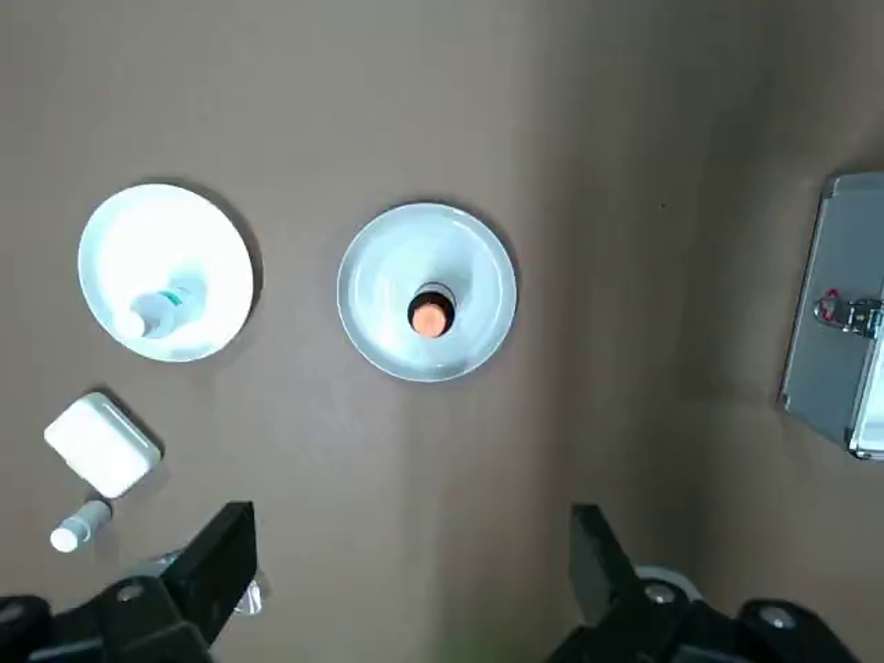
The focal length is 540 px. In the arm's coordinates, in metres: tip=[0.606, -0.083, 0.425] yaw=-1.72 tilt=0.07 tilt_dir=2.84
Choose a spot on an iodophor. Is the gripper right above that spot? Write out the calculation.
Iodophor: pixel (431, 314)
Going straight down, the gripper lands at: (445, 324)
Error right in the image ≈ -0.012 m
Error up in the image ≈ 0.009 m
Image right, in the arm's axes = (cos(yaw), sin(yaw)) = (cos(-1.72), sin(-1.72)) = (-0.149, -0.989)
Image up, in the arm's axes = (-sin(yaw), cos(yaw)) = (0.989, -0.149)
Move = error right · image right + error up · image up = -0.012 · (-0.149, -0.989) + 0.009 · (0.989, -0.149) = (0.011, 0.011) m
New position = tip + move = (0.606, -0.083) + (0.011, 0.011) = (0.617, -0.072) m
Length of the move = √(0.011² + 0.011²) = 0.016 m
Lined up (within 0.02 m)? 0.016 < 0.02, so yes
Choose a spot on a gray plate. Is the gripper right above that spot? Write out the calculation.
Gray plate: pixel (475, 263)
Going straight down, the gripper lands at: (445, 324)
Error right in the image ≈ 0.029 m
Error up in the image ≈ 0.048 m
Image right, in the arm's axes = (cos(yaw), sin(yaw)) = (cos(-1.72), sin(-1.72)) = (-0.149, -0.989)
Image up, in the arm's axes = (-sin(yaw), cos(yaw)) = (0.989, -0.149)
Move = error right · image right + error up · image up = 0.029 · (-0.149, -0.989) + 0.048 · (0.989, -0.149) = (0.043, -0.036) m
New position = tip + move = (0.606, -0.083) + (0.043, -0.036) = (0.649, -0.119) m
Length of the move = √(0.043² + (-0.036)²) = 0.056 m
Lined up (within 0.02 m)? 0.056 ≥ 0.02, so no
